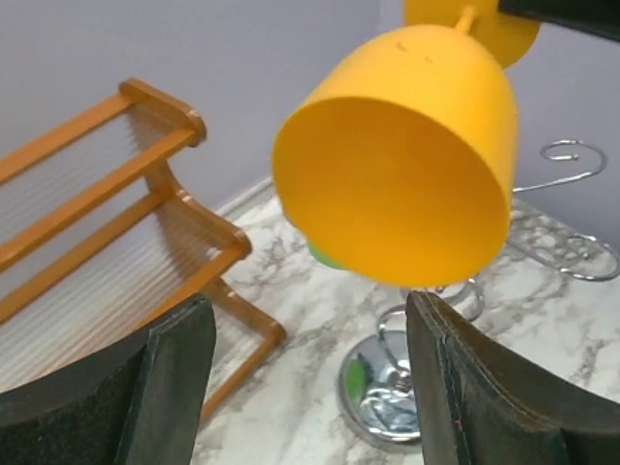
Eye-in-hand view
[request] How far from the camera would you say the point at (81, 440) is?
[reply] The z-distance from the camera to the point at (81, 440) is 0.072m.
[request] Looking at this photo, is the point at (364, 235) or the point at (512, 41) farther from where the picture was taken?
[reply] Out of the point at (364, 235) and the point at (512, 41), the one further from the camera is the point at (512, 41).
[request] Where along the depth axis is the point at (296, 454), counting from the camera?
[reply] Looking through the camera, the point at (296, 454) is about 0.601m away.
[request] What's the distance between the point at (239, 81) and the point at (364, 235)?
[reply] The distance separating the point at (239, 81) and the point at (364, 235) is roughly 0.607m.
